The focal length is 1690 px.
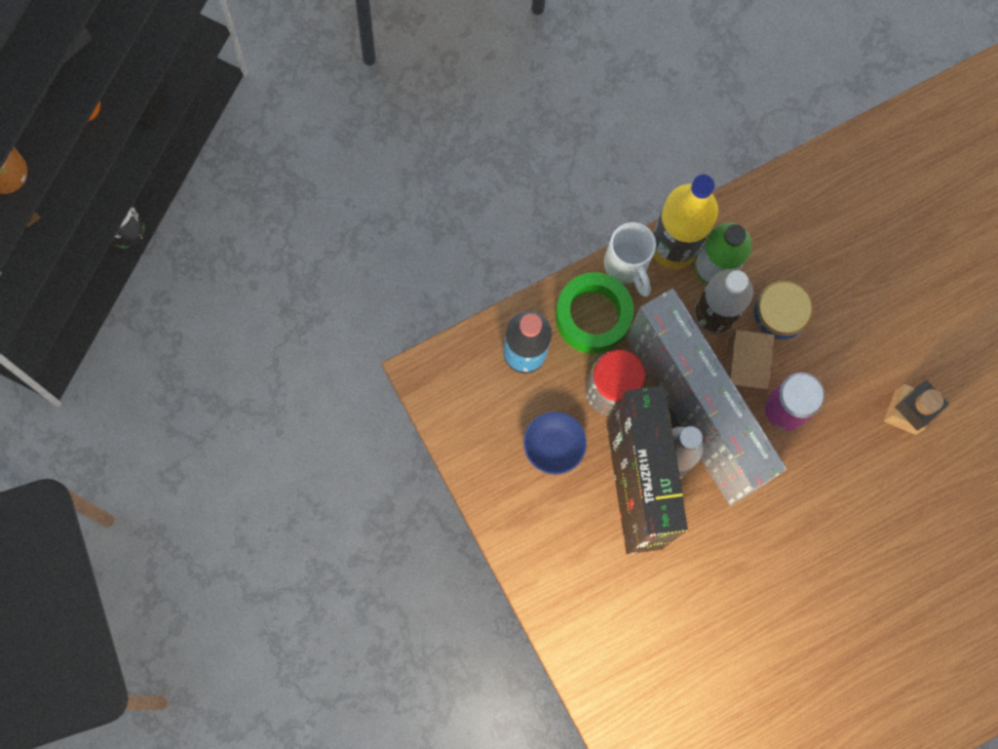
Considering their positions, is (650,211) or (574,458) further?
(650,211)

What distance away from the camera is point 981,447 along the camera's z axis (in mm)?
2535

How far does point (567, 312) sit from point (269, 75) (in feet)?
4.433

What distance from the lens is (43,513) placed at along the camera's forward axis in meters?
2.940

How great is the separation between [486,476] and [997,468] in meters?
0.765

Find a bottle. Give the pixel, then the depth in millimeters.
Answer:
(526, 341), 2384 millimeters

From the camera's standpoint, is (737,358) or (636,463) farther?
(737,358)

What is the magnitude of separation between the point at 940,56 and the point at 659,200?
69.8 centimetres

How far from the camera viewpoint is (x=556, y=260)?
11.592ft

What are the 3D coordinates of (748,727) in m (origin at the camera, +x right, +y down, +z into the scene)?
(0.360, 0.510, 2.444)

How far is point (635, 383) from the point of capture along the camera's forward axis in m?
2.412

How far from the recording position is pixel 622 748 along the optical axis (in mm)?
2432

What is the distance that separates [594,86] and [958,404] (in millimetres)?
1344

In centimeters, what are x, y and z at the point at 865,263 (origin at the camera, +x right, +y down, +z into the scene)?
(56.2, -16.9, 258.5)

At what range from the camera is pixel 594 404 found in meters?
2.494

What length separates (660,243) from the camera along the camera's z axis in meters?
2.497

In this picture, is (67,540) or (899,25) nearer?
(67,540)

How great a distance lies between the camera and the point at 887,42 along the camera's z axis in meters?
3.651
